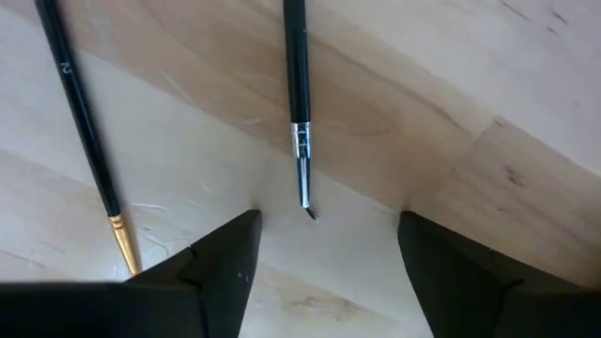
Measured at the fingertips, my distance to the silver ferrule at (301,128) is 3.6 cm.
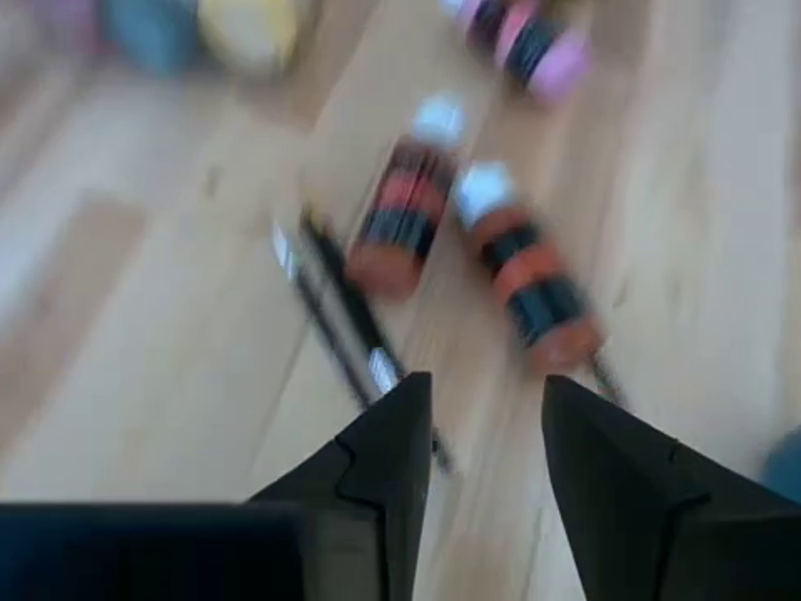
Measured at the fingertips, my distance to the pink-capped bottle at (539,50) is 24.2 cm.
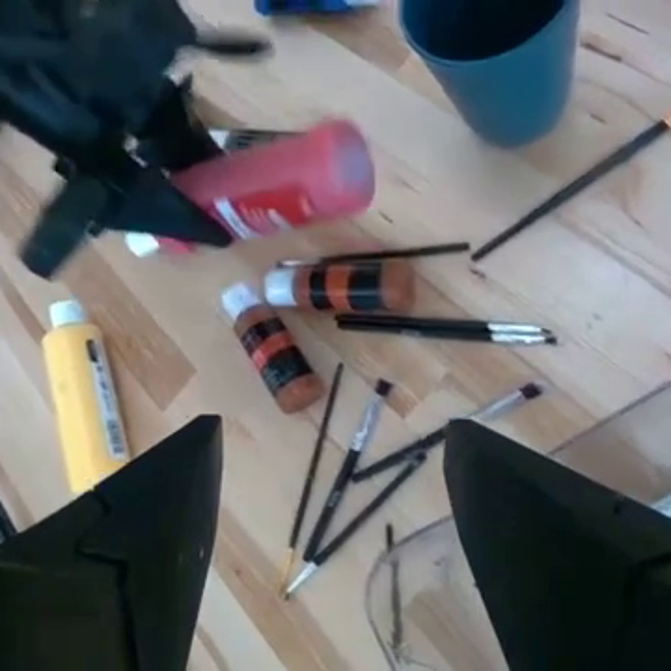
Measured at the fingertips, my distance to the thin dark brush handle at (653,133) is 35.3 cm.
